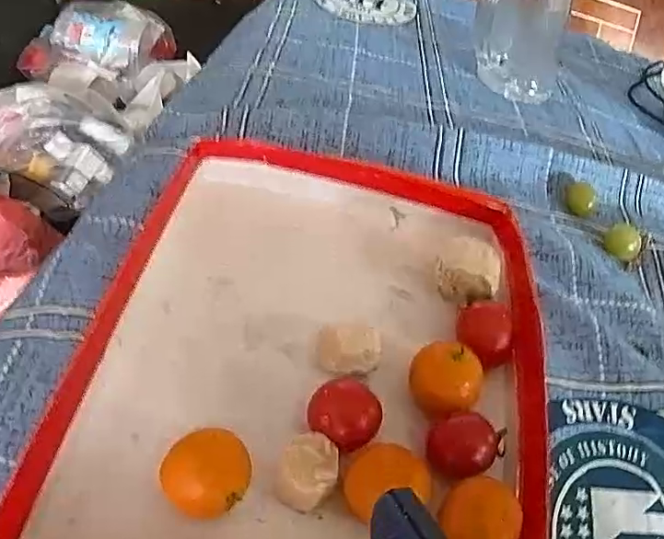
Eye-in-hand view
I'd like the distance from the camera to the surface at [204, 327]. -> The surface at [204, 327] sits 27.4 centimetres from the camera.
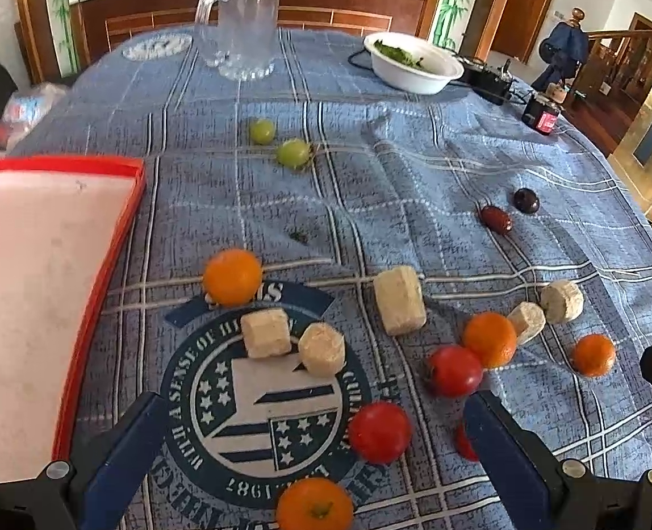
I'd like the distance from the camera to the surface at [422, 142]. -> The surface at [422, 142] sits 36.7 centimetres from the camera.
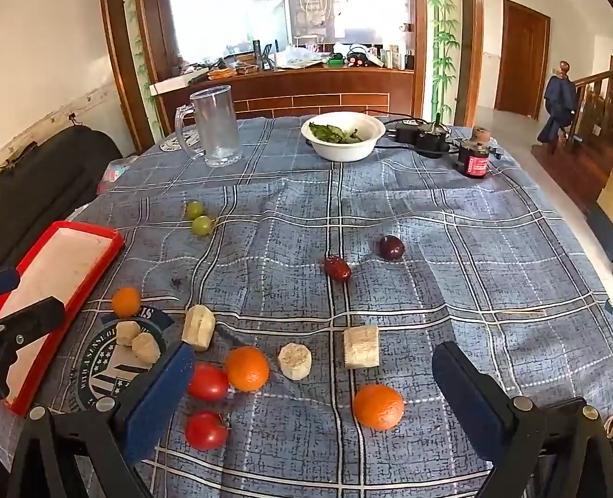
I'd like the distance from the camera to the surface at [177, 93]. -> The surface at [177, 93] sits 111.6 centimetres from the camera.
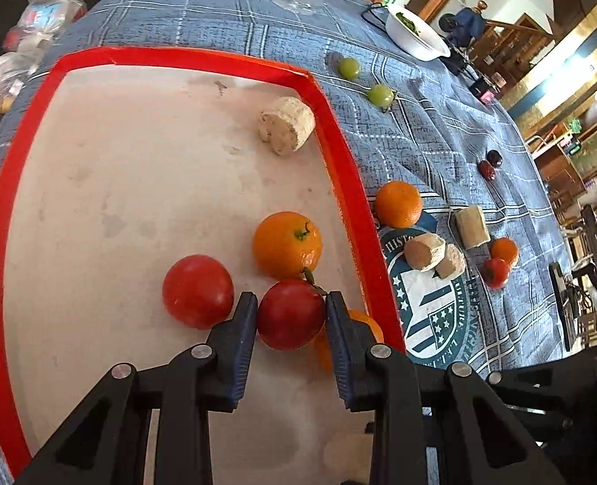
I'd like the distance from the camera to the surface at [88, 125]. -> The surface at [88, 125] sits 12.4 centimetres from the camera.
